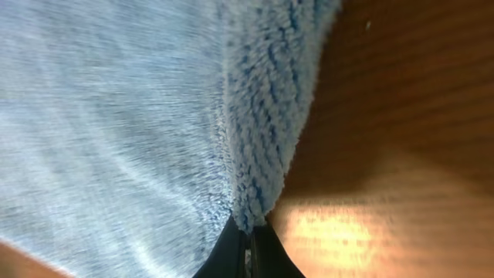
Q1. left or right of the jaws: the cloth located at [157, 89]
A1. left

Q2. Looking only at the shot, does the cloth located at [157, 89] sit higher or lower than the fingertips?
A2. higher

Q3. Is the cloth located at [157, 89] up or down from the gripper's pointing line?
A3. up

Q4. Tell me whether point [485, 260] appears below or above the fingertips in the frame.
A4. below

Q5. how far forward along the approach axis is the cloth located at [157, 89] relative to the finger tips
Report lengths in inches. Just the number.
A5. 1.3

